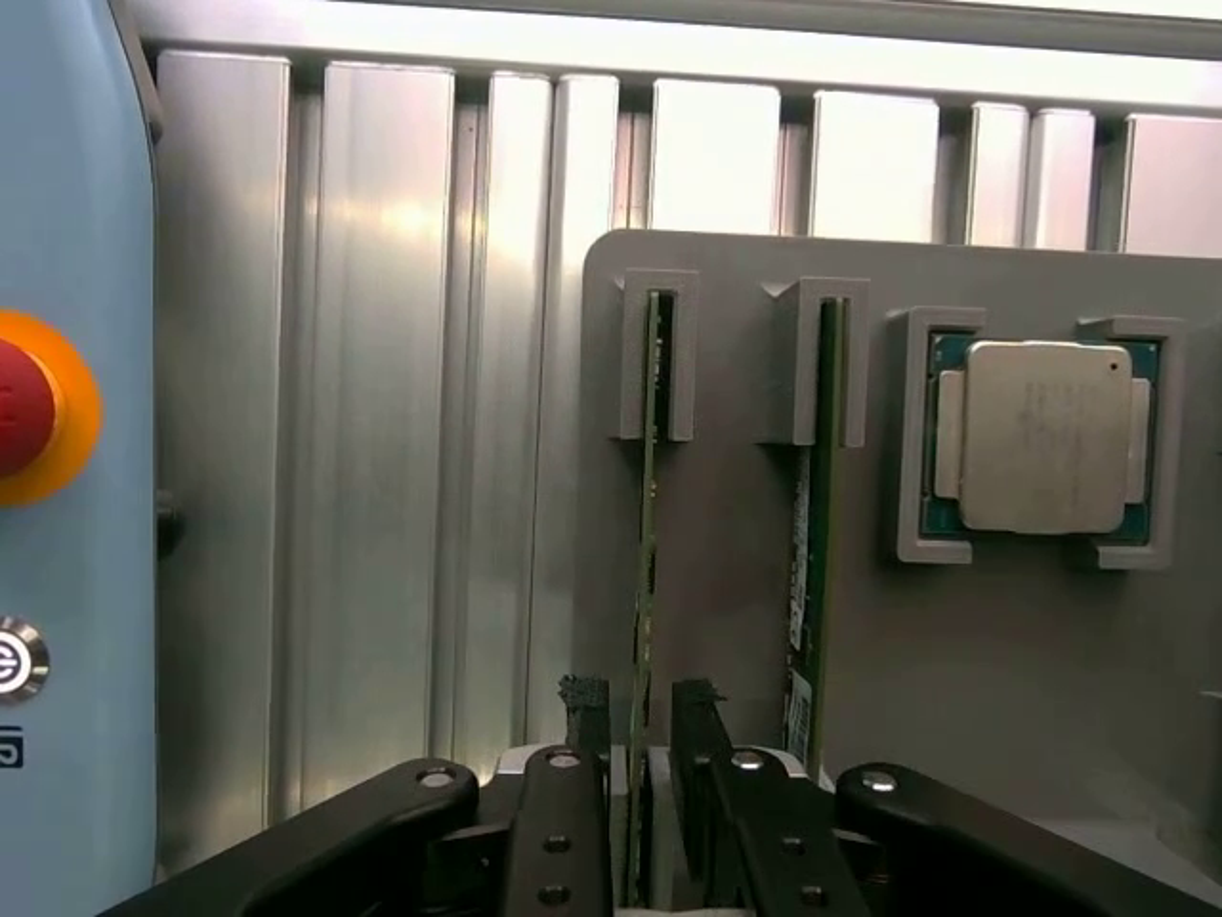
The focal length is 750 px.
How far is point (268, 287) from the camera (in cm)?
18.1
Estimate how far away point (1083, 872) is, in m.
0.077
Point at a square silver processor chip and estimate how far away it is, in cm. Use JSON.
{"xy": [1045, 402], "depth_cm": 16.7}
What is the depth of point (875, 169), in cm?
18.5
